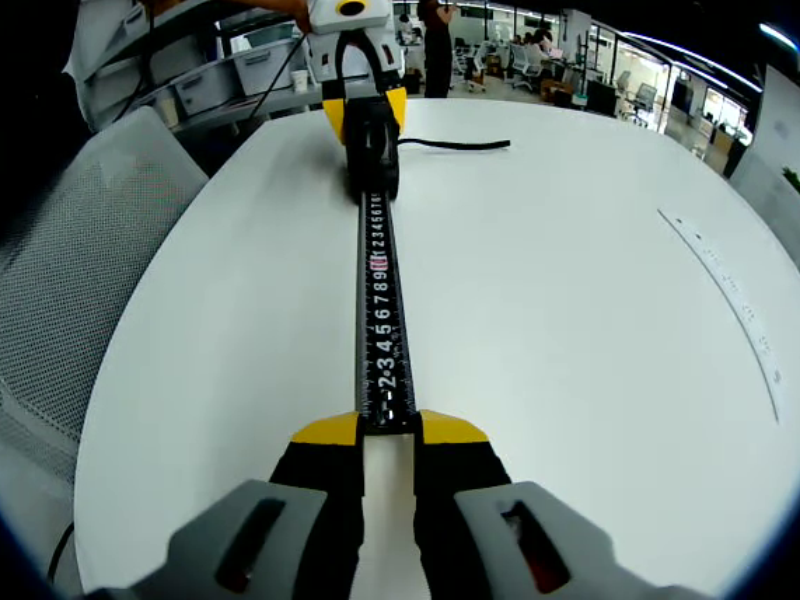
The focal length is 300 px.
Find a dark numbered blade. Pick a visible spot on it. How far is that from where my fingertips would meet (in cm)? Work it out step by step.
Where the fingertips would meet: pixel (401, 408), depth ≈ 12.5 cm
Dark numbered blade: pixel (385, 397), depth ≈ 12.8 cm
Forward = object depth − fingertip depth = 12.8 − 12.5 = 0.3 cm
Right of the fingertips ≈ -0.7 cm
Down from the fingertips ≈ -0.5 cm
Straight-line distance = √(forward² + right² + down²) = √(0.3² + (-0.7)² + (-0.5)²) = 0.9 cm
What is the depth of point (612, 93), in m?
3.069
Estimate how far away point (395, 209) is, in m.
0.250
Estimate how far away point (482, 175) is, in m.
0.288
